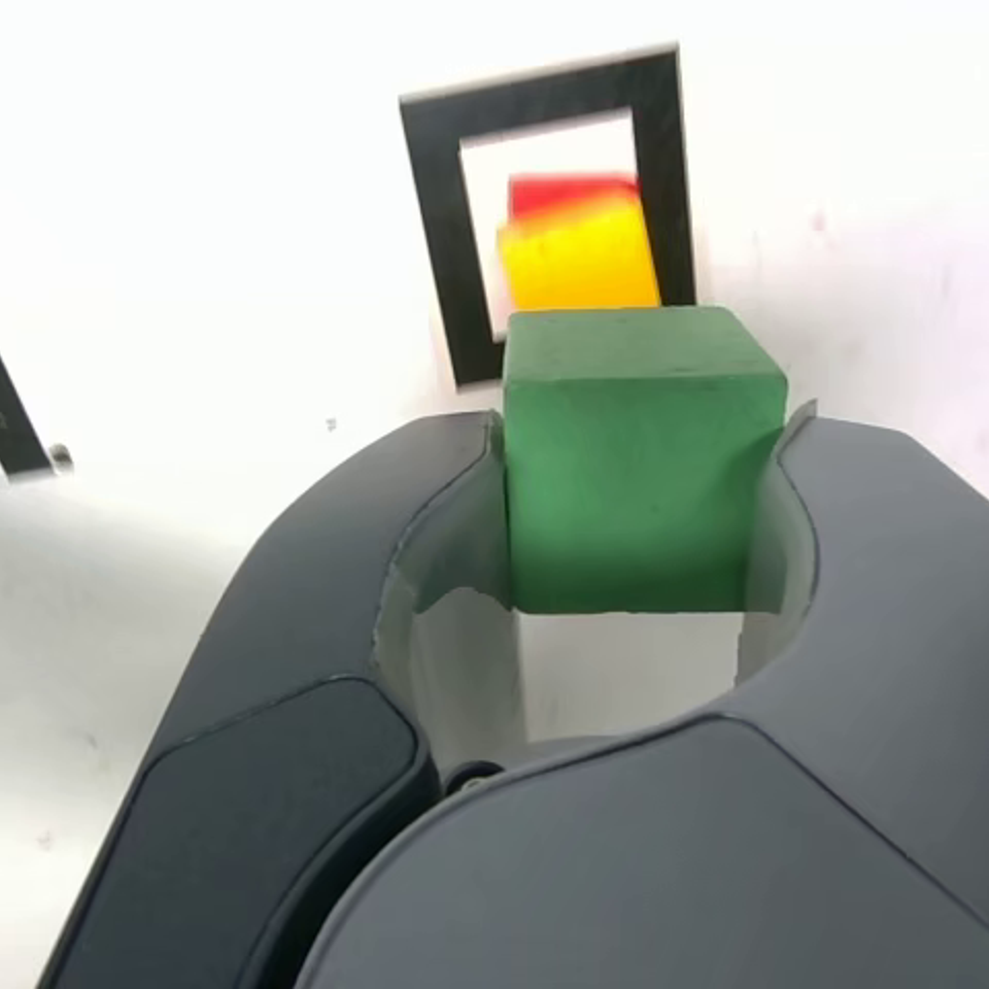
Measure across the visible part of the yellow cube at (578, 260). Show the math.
Real size ≈ 3.9 cm
Edges: (506, 275), (647, 247)
Size in the image = sqrt((647 - 506)^2 + (275 - 247)^2) = 144 px
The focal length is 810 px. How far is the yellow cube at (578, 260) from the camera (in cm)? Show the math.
Distance = focal length * real size / size in the image = 810 * 3.9 / 144 = 21.9 cm
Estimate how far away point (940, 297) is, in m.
0.311
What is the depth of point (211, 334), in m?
0.306
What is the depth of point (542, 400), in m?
0.107
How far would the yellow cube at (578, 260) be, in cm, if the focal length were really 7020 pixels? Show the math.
Distance = focal length * real size / size in the image = 7020 * 3.9 / 144 = 190.1 cm
